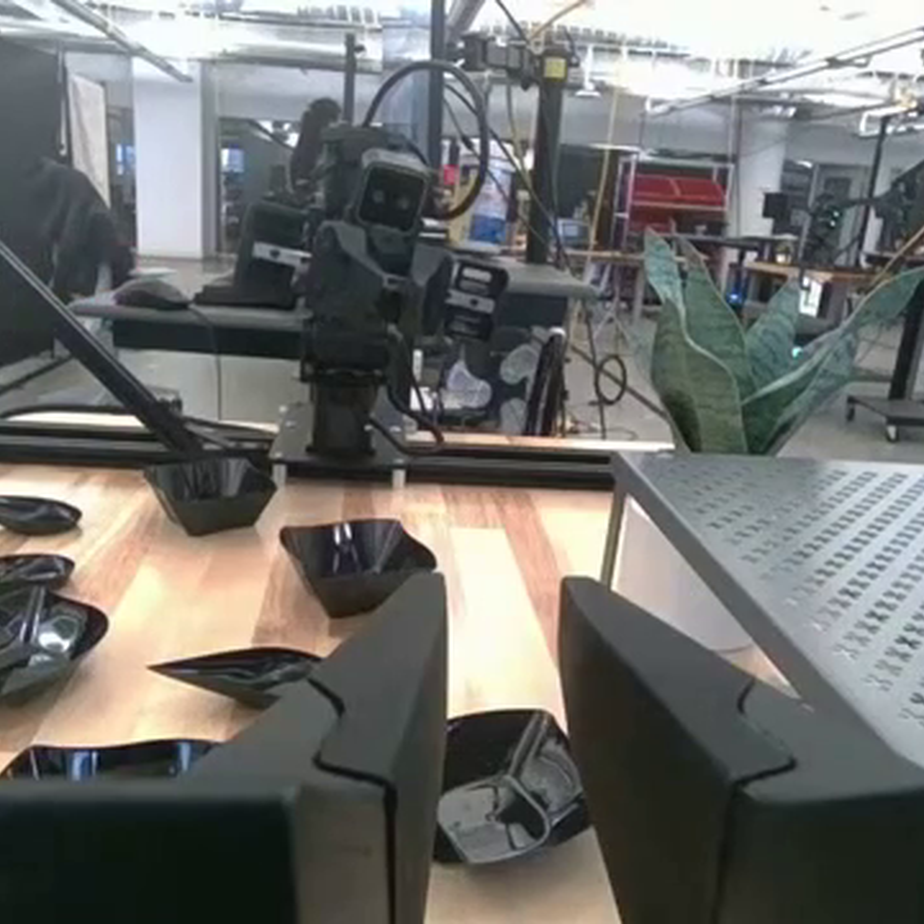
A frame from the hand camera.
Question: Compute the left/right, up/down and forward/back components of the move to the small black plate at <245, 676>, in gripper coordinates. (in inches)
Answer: left: 4.1 / down: 7.4 / forward: 10.2

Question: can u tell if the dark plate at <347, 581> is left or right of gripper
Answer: left

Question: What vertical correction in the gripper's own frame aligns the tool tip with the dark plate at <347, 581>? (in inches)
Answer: down: 7.1

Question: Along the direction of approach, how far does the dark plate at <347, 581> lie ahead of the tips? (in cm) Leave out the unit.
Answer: 34.7

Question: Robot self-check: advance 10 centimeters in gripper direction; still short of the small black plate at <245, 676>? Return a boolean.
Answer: True

